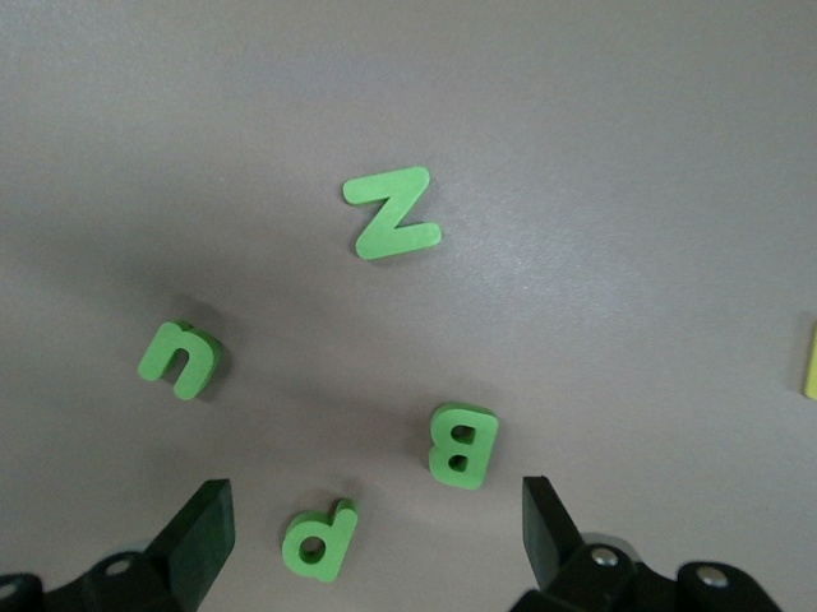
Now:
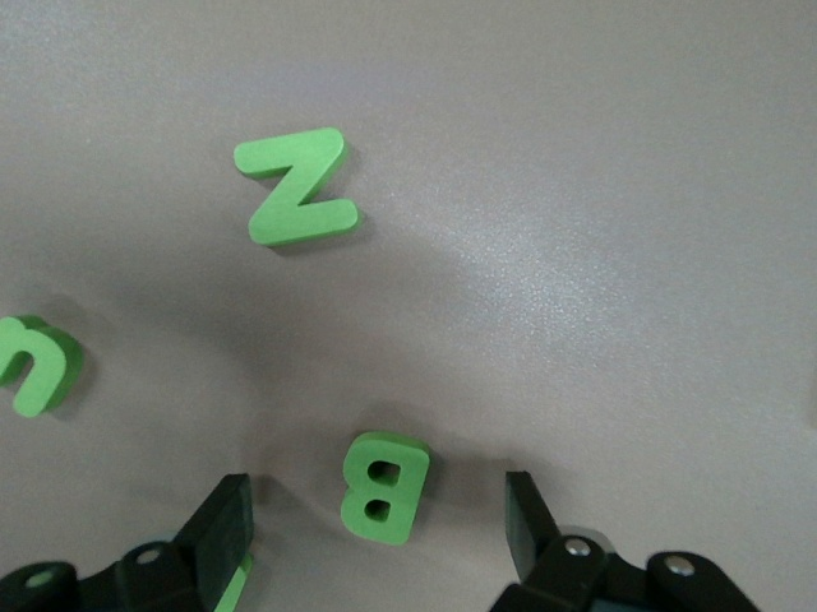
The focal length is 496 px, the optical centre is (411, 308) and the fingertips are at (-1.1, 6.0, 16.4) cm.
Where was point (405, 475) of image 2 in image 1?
[480, 435]
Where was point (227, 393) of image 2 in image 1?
[337, 375]
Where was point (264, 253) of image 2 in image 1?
[366, 264]
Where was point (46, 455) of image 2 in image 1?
[195, 429]
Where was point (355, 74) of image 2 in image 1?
[434, 120]
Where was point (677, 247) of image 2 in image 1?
[686, 252]
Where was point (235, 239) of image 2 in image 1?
[342, 254]
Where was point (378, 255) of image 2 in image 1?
[454, 264]
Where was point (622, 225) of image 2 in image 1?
[644, 235]
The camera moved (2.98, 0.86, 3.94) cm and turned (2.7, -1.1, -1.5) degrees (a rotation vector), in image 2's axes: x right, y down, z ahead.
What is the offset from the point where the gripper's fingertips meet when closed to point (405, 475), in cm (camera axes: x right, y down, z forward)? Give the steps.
Match in image 1: (480, 435)
Lens distortion: small
Corrected for the turn = (480, 435) rotated by (-2.7, 1.1, 1.5) degrees = (487, 463)
Shift in x = 487 − 405 = 82 px
Pixels from centre = 487 − 411 = 76 px
Depth = (focal length × move right − pixels from centre × move ahead) / shift = (496 × 2.98 − 76 × 3.94) / 82 = (1478.08 − 299.44) / 82 = 1178.64 / 82 = 14.4 cm
Right of the camera = (x − centre x) × depth / focal length = (405 − 411) × 14.4 / 496 = -0.2 cm
Down from the camera = (y − centre y) × depth / focal length = (475 − 308) × 14.4 / 496 = 4.8 cm
Offset = (right, down, depth) − fingertips = (-0.2, 4.8, 14.4) − (-1.1, 6.0, 16.4) = (0.9, -1.2, -2.0) cm
If I closed now, would that point be between the fingertips? maybe
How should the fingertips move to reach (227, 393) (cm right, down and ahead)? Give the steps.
Match in image 1: (337, 375)
Lens distortion: small
Corrected for the turn = (337, 375) rotated by (-2.7, 1.1, 1.5) degrees = (344, 397)
Shift in x = 344 − 227 = 117 px
Pixels from centre = 344 − 411 = -67 px
Depth = (focal length × move right − pixels from centre × move ahead) / shift = (496 × 2.98 − (-67) × 3.94) / 117 = (1478.08 − (-263.98)) / 117 = 1742.06 / 117 = 14.9 cm
Right of the camera = (x − centre x) × depth / focal length = (227 − 411) × 14.9 / 496 = -5.5 cm
Down from the camera = (y − centre y) × depth / focal length = (393 − 308) × 14.9 / 496 = 2.6 cm
Offset = (right, down, depth) − fingertips = (-5.5, 2.6, 14.9) − (-1.1, 6.0, 16.4) = (-4.4, -3.4, -1.5) cm
If I closed now, would that point be between the fingertips? no
